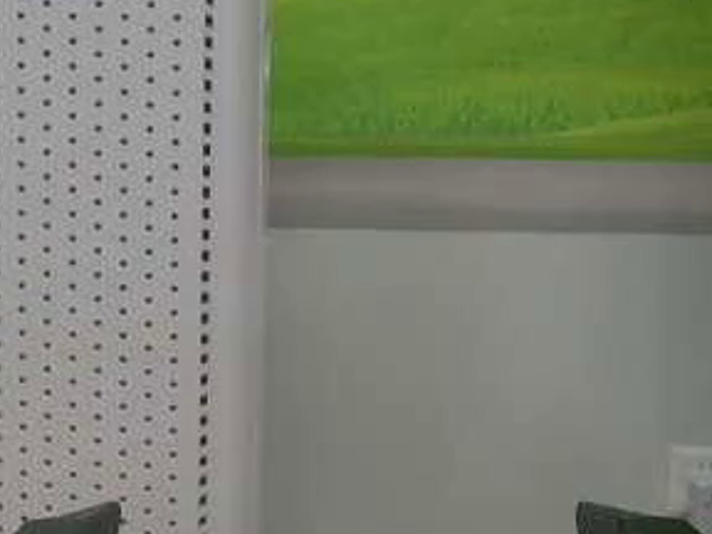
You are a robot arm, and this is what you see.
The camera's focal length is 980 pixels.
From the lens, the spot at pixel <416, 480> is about 1196 mm away.
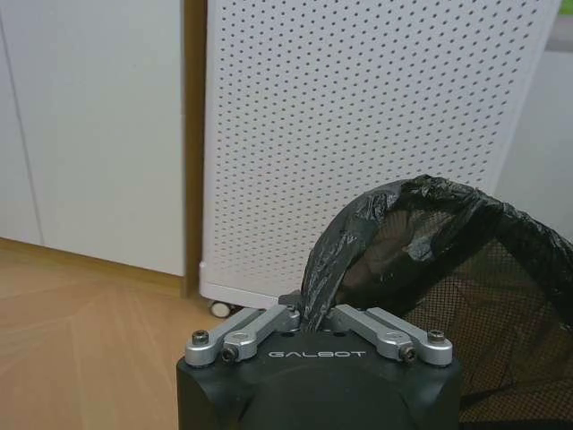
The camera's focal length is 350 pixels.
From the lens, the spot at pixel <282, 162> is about 674 mm away.
